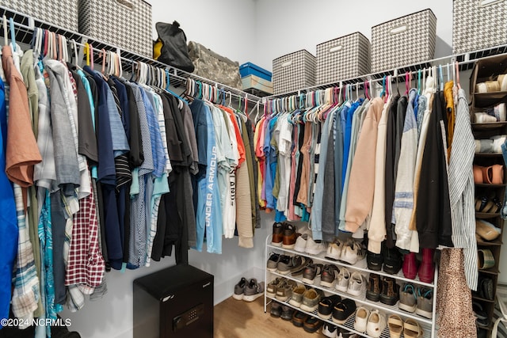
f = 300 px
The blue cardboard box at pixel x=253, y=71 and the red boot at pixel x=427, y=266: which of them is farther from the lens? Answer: blue cardboard box
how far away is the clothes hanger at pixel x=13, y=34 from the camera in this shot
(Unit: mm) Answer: 1162
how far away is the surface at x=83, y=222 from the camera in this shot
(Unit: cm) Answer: 117.4
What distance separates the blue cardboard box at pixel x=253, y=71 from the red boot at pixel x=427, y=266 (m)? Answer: 1.770
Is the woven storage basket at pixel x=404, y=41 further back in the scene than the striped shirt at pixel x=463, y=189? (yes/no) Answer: yes
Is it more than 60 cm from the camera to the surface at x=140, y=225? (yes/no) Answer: yes
